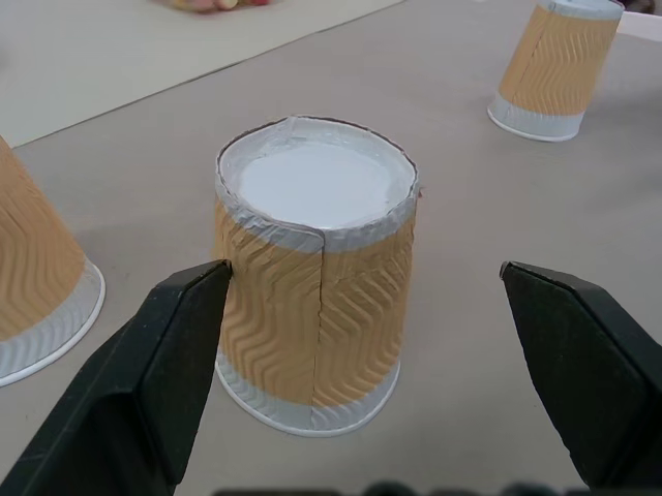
Operator: The point at (178, 359) is how far from the camera?
Robot: 69 mm
Operator: What is the depth value of the point at (16, 280)?
Robot: 133 mm
Operator: closer one? the point at (652, 209) / the point at (653, 258)
Robot: The point at (653, 258)
Operator: Along the camera's optical axis, how much farther is the point at (380, 81) than the point at (309, 364)?
Robot: 244 mm
Operator: Could you check if the point at (487, 85) is closer to the camera than 900 mm?
Robot: Yes
